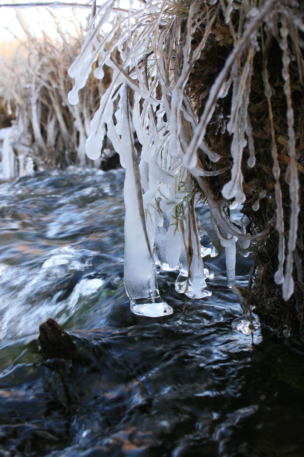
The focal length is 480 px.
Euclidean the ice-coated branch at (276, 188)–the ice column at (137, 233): 0.200 m
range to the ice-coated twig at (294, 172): 0.438 m
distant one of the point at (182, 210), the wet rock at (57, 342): the point at (182, 210)
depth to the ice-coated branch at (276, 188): 0.466 m
